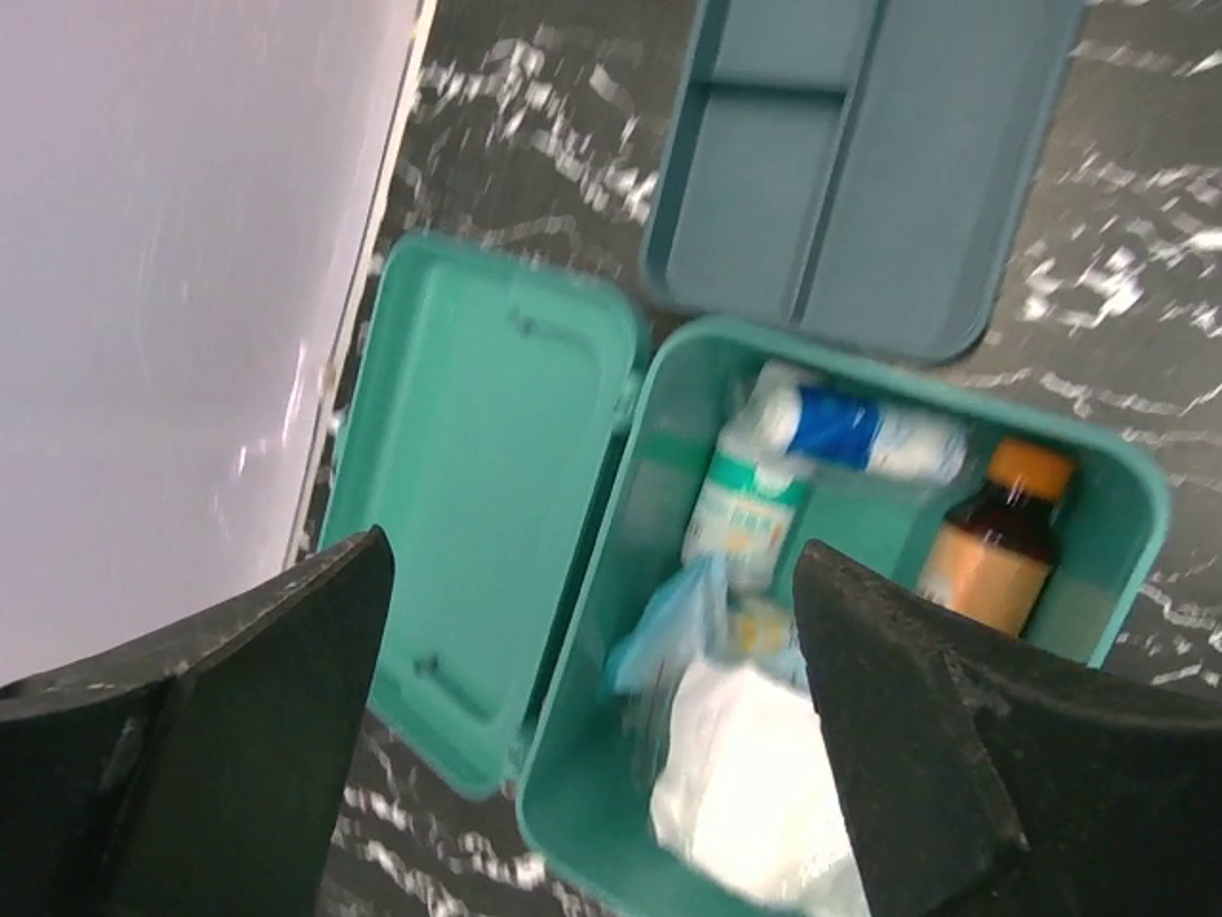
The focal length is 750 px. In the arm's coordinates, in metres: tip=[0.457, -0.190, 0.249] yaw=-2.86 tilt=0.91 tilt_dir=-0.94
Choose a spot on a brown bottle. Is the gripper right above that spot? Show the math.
Brown bottle: at (990, 562)
Where the gripper would land: (776, 491)
Offset right in the picture ≈ 0.084 m
Offset up in the picture ≈ -0.024 m
Picture right, in the arm's axes = (cos(yaw), sin(yaw)) = (cos(-2.86), sin(-2.86)) = (-0.961, -0.278)
Picture up, in the arm's axes = (-sin(yaw), cos(yaw)) = (0.278, -0.961)
Move = offset right × picture right + offset up × picture up = 0.084 × (-0.961, -0.278) + (-0.024) × (0.278, -0.961) = (-0.087, 0.000) m
Goal = tip + move = (0.457, -0.190) + (-0.087, 0.000) = (0.370, -0.190) m
Length of the move = √((-0.087)² + 0.000²) = 0.087 m
Lined up (within 0.02 m)? 0.087 ≥ 0.02, so no
